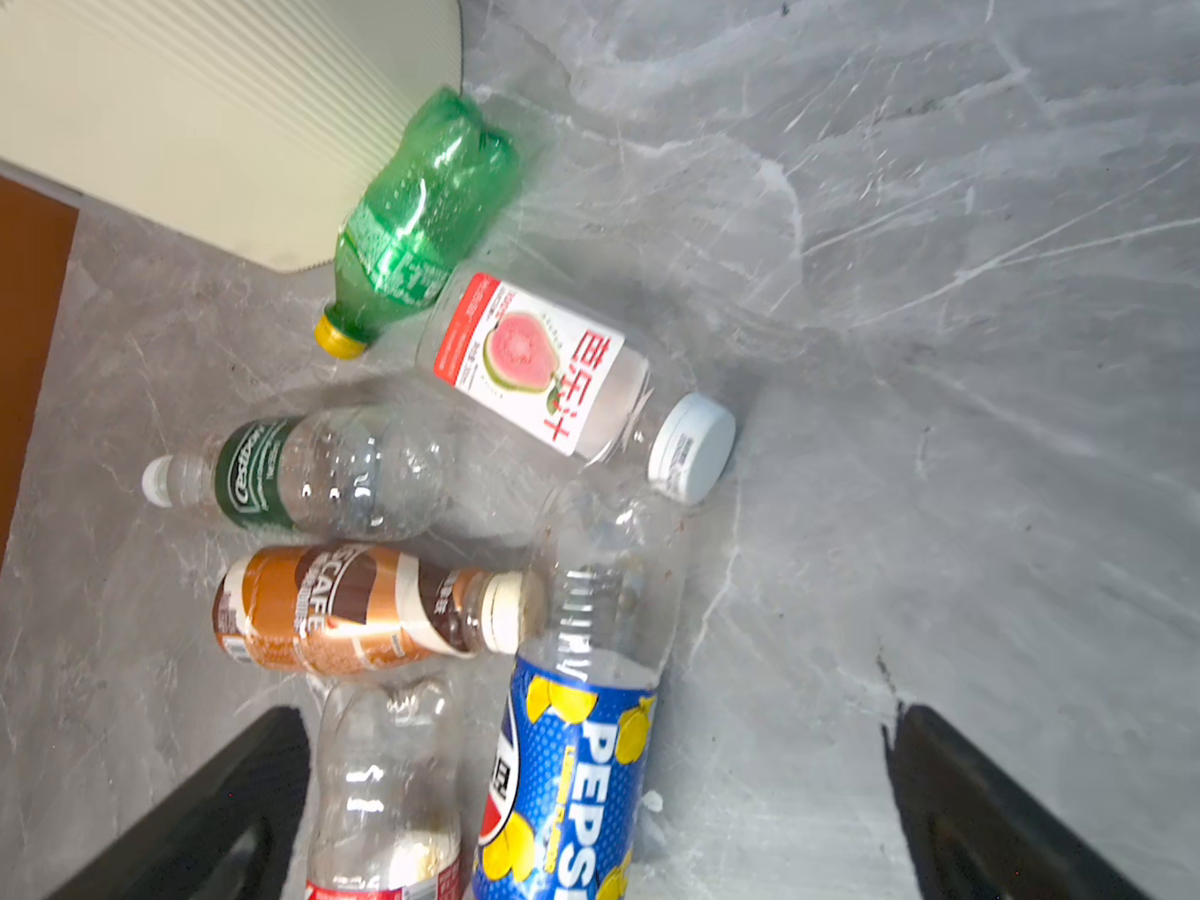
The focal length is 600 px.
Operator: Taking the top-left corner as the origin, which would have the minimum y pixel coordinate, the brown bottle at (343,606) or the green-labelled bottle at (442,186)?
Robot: The green-labelled bottle
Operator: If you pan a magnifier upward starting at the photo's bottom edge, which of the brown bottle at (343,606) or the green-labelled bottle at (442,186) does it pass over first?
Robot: The brown bottle
